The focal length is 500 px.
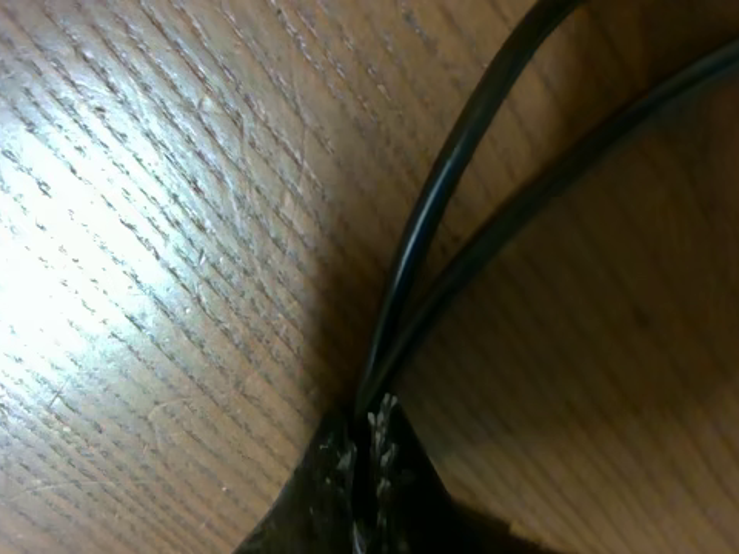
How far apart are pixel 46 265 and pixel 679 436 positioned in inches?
4.46

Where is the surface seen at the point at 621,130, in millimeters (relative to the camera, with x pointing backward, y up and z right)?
(-72, 21, 35)

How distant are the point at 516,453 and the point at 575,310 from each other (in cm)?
3.0

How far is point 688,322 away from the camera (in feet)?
0.279

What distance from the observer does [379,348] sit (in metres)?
0.082

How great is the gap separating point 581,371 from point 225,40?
0.076 m

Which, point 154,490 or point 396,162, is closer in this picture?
point 396,162

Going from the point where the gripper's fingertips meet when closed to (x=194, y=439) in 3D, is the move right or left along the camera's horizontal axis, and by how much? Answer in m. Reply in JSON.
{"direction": "left", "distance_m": 0.027}

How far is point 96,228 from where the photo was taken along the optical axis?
0.072m

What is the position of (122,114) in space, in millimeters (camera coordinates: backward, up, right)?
(-66, 22, -34)

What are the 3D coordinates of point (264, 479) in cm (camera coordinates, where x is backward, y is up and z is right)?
(-9.3, -3.8, -2.0)

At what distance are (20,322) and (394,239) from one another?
61 millimetres

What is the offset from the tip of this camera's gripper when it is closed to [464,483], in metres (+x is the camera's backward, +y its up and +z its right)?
(-0.001, -0.005, 0.022)

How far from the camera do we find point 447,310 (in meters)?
0.081

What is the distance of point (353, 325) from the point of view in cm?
8.1

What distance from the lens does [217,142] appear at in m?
0.069

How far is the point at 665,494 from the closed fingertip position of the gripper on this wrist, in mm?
64

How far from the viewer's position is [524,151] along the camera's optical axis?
0.072m

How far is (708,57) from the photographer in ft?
0.225

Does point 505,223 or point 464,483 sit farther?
point 464,483

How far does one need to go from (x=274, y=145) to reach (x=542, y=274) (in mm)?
45

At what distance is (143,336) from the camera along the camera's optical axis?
3.13 inches

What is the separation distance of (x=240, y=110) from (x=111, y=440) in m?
0.063

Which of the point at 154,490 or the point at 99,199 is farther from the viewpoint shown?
the point at 154,490
